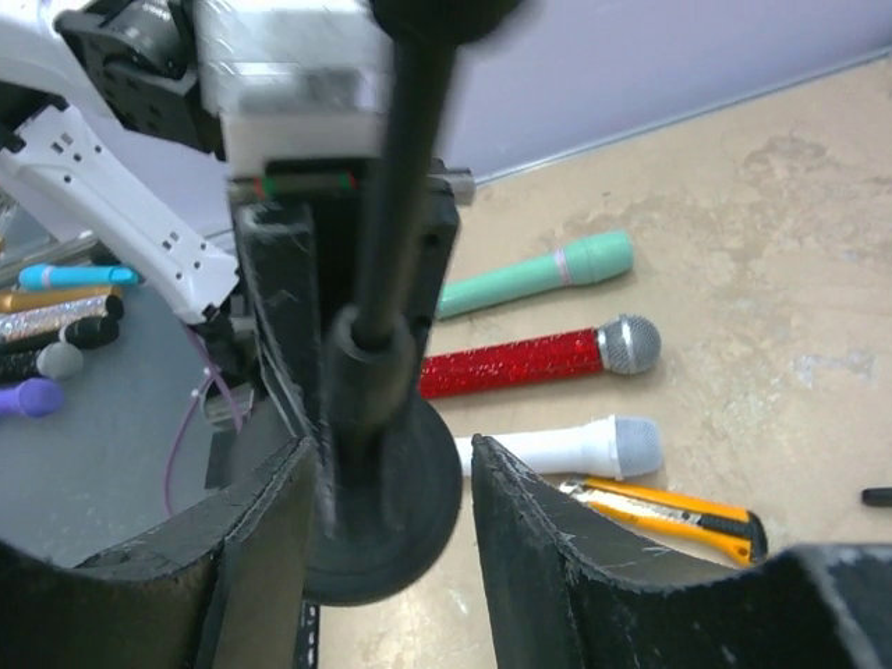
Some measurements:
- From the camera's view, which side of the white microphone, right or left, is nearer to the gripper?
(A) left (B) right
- (A) left
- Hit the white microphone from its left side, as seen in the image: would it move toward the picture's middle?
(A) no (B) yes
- (A) no
